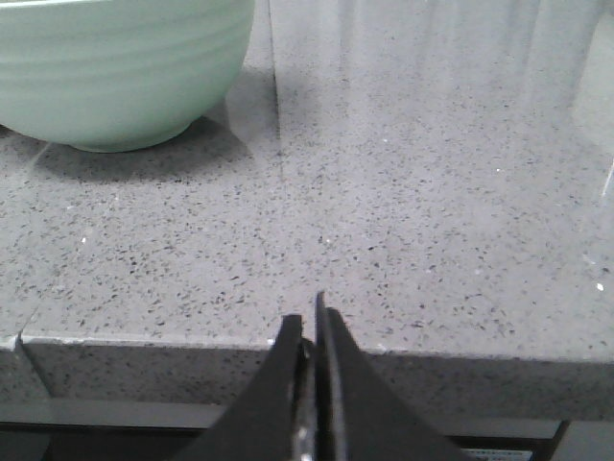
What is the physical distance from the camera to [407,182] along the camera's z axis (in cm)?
25.7

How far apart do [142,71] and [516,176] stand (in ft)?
0.665

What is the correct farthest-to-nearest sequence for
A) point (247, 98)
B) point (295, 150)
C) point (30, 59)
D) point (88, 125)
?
point (247, 98), point (295, 150), point (88, 125), point (30, 59)

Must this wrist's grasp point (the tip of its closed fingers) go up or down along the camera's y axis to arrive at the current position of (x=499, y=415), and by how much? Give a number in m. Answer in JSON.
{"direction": "down", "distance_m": 0.041}

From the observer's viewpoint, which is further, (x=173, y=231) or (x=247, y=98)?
(x=247, y=98)

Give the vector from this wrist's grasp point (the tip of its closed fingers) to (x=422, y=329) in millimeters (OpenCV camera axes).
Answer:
(41, 9, 58)

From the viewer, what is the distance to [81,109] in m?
0.243

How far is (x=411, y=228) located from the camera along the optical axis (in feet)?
0.736

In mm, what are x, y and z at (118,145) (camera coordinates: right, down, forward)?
(-111, -44, 284)

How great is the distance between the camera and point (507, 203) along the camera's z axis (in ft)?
0.782

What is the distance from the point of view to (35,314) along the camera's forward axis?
0.612 ft

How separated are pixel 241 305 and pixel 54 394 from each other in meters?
0.083

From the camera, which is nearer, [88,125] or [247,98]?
[88,125]

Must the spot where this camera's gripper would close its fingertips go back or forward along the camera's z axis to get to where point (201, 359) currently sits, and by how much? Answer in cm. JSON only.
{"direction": "forward", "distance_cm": 5.9}

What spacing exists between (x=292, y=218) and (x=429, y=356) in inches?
3.80

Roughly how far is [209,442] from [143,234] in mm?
175

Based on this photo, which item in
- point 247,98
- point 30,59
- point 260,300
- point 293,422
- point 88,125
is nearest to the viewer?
point 293,422

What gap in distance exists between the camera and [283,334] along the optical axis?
0.327ft

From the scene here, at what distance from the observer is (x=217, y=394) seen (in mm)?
185

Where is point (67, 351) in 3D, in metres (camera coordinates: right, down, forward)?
(-0.088, 0.049, 0.177)

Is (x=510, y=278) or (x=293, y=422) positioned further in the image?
(x=510, y=278)

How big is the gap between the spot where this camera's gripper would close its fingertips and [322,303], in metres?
0.056

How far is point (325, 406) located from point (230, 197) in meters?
0.173

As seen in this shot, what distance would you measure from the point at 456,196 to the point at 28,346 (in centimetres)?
20.2

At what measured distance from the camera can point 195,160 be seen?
0.931 feet

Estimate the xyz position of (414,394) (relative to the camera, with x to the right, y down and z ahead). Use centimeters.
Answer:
(4.1, 6.5, 17.6)

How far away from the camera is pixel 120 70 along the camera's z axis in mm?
228
